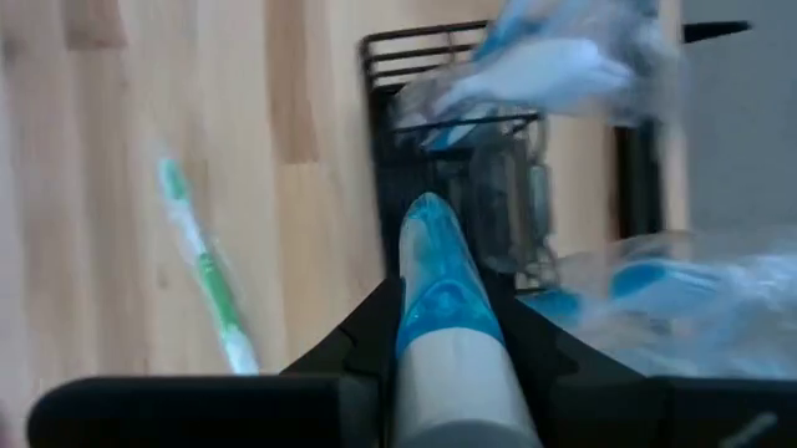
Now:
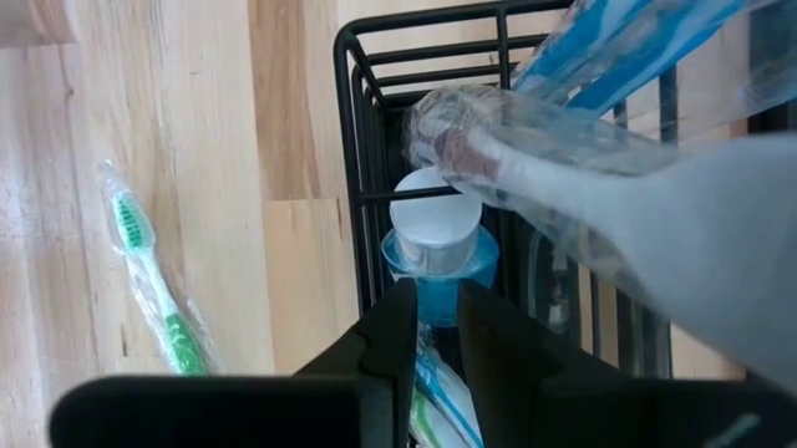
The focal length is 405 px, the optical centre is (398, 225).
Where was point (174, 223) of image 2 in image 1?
[206, 183]
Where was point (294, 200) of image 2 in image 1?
[299, 164]
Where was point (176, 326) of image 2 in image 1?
[206, 262]
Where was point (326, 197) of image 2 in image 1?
[323, 162]
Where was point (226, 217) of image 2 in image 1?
[246, 178]
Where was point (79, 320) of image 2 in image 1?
[125, 261]
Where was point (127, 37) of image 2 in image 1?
[171, 45]
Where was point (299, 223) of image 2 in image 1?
[302, 181]
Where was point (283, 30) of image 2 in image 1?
[290, 42]
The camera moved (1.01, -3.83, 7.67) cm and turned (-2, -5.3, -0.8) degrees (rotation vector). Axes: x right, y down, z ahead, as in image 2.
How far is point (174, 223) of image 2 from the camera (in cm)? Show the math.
Match in image 1: (206, 183)
Lens distortion: small
Without the rotation = (206, 183) rotated by (2, 5.3, 0.8) degrees = (250, 168)
Shift in x = 250 − 174 = 76 px
Pixels from centre = 250 − 398 = -148 px
Depth = (focal length × move right − pixels from centre × move ahead) / shift = (405 × 1.01 − (-148) × 7.67) / 76 = (409.05 − (-1135.16)) / 76 = 1544.21 / 76 = 20.3 cm
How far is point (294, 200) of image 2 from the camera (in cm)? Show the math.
Match in image 1: (299, 164)
Lens distortion: small
Without the rotation = (299, 164) rotated by (2, 5.3, 0.8) degrees = (338, 150)
Shift in y = 150 − 200 = -50 px
Pixels from centre = 150 − 225 = -75 px
Depth = (focal length × move down − pixels from centre × move ahead) / shift = (405 × (-3.83) − (-75) × 7.67) / (-50) = (-1551.15 − (-575.25)) / (-50) = -975.9 / (-50) = 19.5 cm
